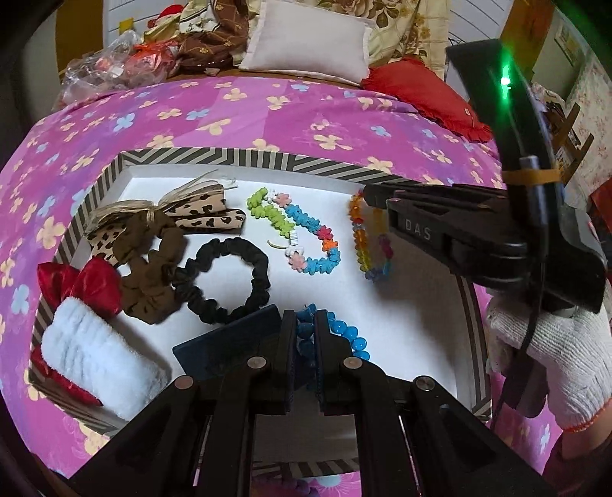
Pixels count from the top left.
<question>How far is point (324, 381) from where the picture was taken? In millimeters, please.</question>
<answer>I'd say 73 mm.</answer>
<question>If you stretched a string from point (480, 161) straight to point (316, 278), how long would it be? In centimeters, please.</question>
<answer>Somewhere around 51.0 cm.</answer>
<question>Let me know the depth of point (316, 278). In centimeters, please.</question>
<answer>Roughly 17.5 cm.</answer>
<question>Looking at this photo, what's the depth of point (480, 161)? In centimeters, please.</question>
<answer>40.0 cm.</answer>
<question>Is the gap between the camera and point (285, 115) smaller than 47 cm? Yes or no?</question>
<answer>yes</answer>
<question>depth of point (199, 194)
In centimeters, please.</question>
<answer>Roughly 16.0 cm from the viewpoint.</answer>
